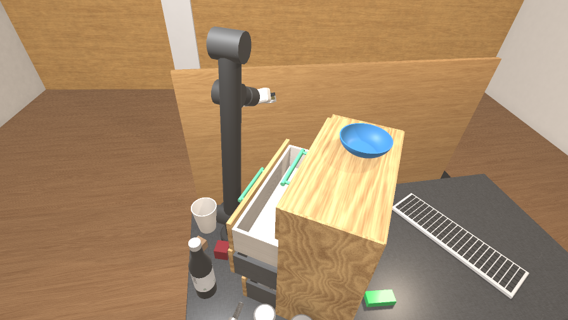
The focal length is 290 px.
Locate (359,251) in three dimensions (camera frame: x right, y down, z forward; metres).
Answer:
(0.134, 0.164, 0.525)

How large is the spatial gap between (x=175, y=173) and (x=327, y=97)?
1703 millimetres

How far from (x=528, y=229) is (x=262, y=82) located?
1.123 metres

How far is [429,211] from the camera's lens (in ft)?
3.661

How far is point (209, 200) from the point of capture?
100.9cm

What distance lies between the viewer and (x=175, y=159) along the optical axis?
2.579 metres

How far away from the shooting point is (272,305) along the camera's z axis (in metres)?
0.819

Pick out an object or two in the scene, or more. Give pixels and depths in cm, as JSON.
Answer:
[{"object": "cube", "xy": [221, 250], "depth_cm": 92.2}, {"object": "keyboard", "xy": [463, 245], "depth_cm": 100.5}, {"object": "bottle", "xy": [201, 270], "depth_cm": 75.8}, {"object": "block", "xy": [380, 298], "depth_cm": 84.4}]

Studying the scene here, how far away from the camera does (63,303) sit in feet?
5.252

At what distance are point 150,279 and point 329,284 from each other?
147.5 centimetres

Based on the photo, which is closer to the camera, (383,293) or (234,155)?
(234,155)

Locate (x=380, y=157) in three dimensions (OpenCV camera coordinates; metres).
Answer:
(0.222, -0.007, 0.674)

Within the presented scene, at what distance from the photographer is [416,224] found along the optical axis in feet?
3.503

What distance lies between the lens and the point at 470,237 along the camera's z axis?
1.031 m

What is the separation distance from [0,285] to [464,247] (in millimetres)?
2359

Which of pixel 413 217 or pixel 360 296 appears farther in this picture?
pixel 413 217

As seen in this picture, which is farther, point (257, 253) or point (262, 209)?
point (262, 209)

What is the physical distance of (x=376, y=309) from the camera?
33.11 inches
